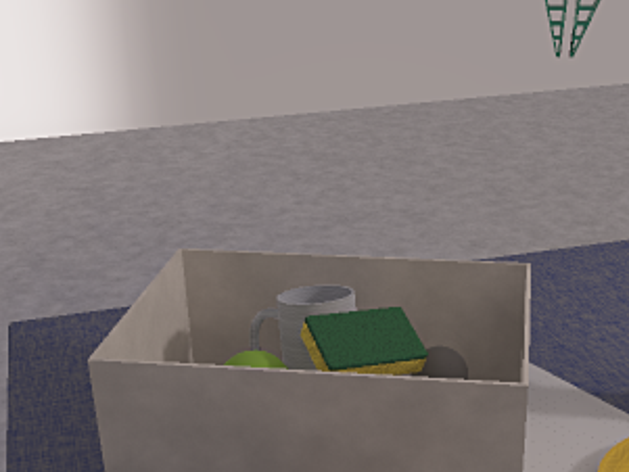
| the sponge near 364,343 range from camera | 97.0 cm |
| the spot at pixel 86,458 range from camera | 107.3 cm |
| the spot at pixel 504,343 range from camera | 110.8 cm |
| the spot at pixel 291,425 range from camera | 89.4 cm |
